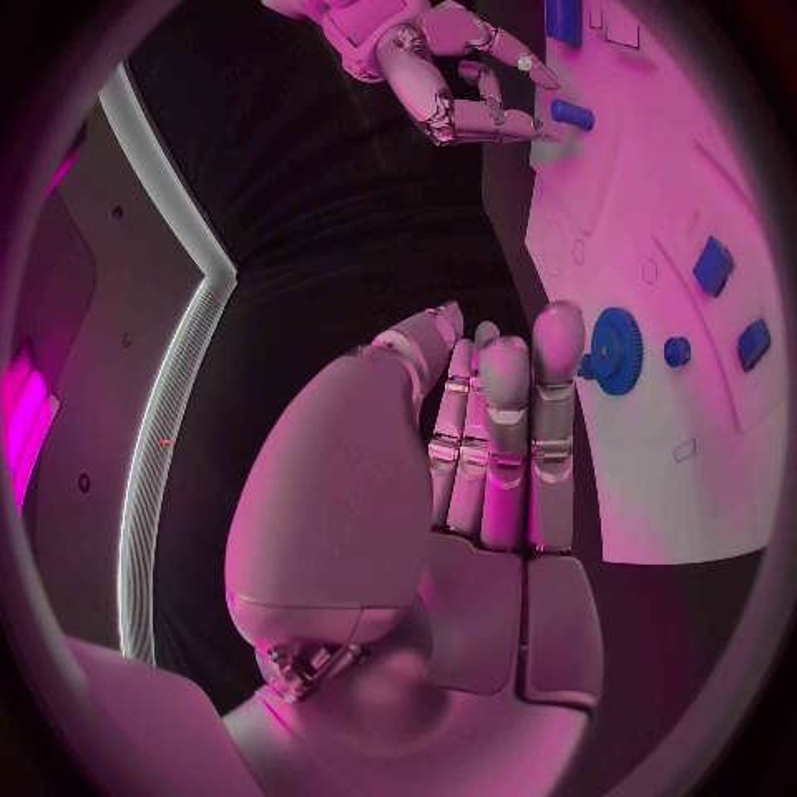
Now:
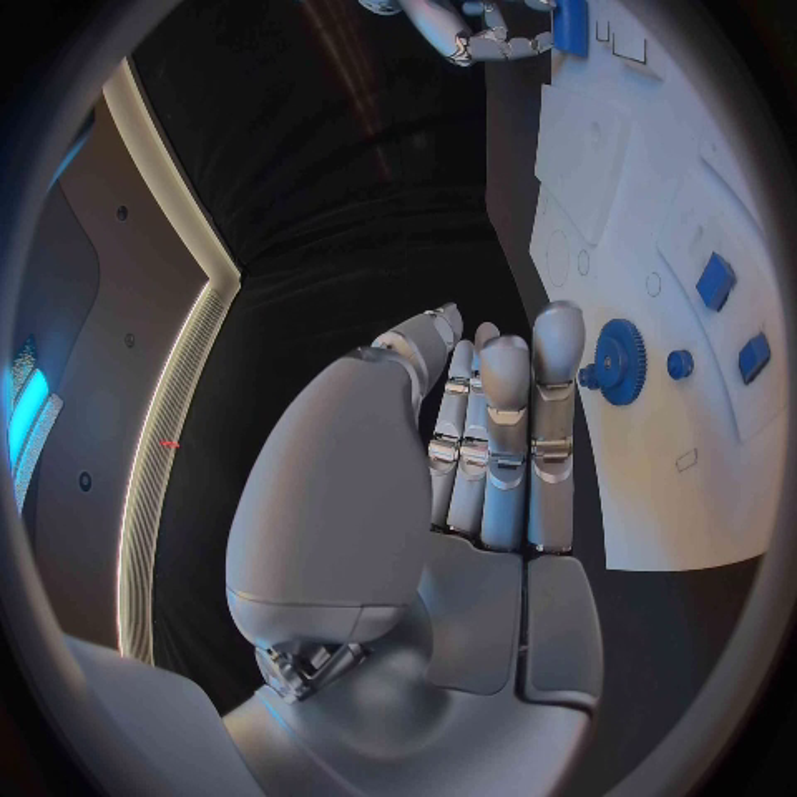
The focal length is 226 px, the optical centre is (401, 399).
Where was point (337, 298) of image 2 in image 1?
[334, 292]
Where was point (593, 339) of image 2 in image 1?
[590, 331]
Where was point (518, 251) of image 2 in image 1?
[515, 243]
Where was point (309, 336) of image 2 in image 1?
[306, 331]
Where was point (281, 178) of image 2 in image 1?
[276, 173]
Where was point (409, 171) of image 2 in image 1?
[405, 165]
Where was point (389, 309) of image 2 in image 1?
[385, 303]
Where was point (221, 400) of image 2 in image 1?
[219, 397]
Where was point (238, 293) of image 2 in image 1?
[234, 289]
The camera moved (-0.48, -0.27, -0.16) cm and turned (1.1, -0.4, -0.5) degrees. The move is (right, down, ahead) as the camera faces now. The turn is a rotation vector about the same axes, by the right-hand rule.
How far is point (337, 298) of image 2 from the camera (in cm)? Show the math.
Match in image 1: (334, 292)
Lens distortion: too large to triangulate
Depth by eye: about 97.7 cm
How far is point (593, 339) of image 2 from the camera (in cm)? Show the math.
Match in image 1: (590, 331)
Lens distortion: too large to triangulate
Depth by eye: about 18.2 cm
